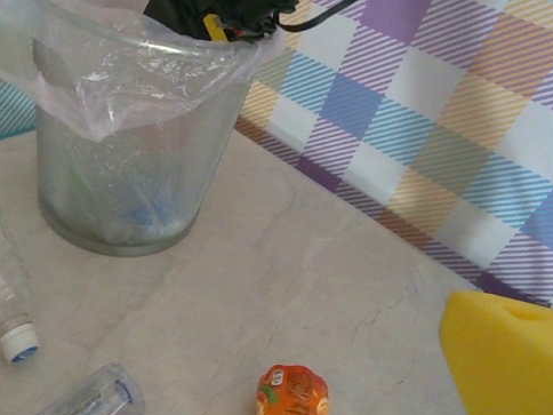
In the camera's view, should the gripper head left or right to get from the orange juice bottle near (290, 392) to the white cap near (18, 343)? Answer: left
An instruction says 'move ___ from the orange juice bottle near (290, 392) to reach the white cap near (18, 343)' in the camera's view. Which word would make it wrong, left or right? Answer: right
